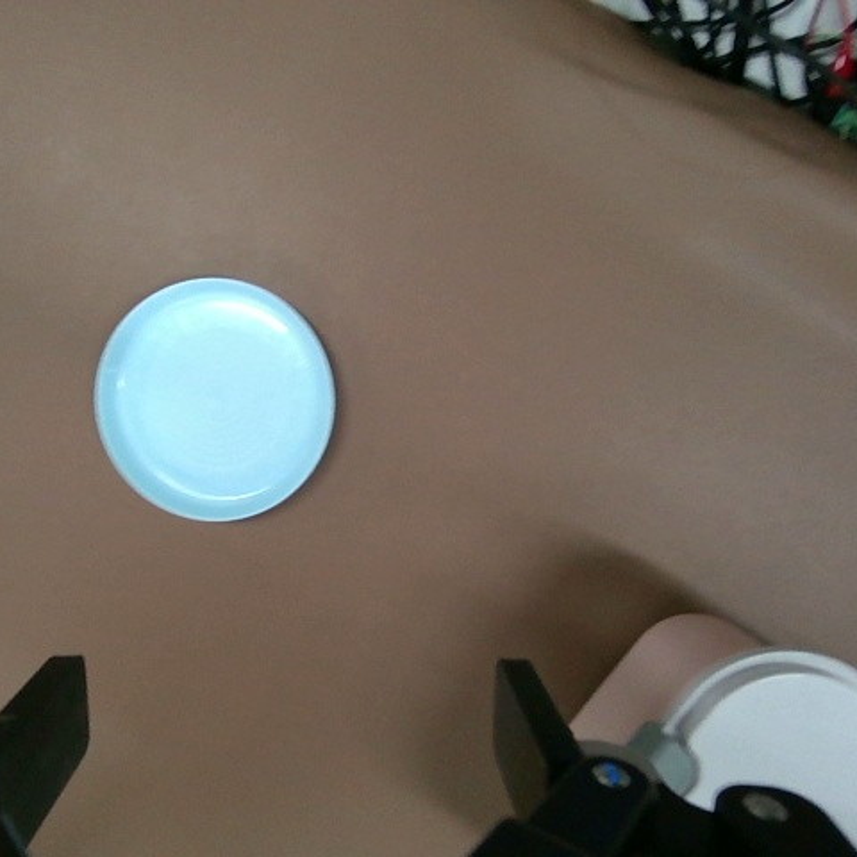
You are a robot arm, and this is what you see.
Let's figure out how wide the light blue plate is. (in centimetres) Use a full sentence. The light blue plate has a width of 18.8cm.
